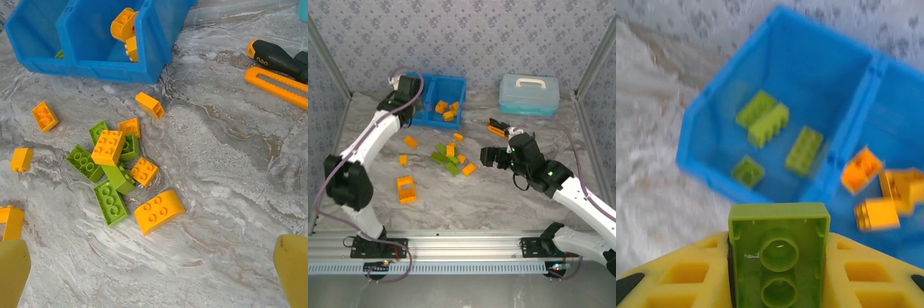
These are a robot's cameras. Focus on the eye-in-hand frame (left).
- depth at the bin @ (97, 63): 40.8 centimeters.
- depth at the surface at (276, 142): 31.5 centimeters.
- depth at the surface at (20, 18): 47.1 centimeters.
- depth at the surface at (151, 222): 30.9 centimeters.
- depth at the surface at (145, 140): 38.3 centimeters.
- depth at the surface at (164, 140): 37.2 centimeters.
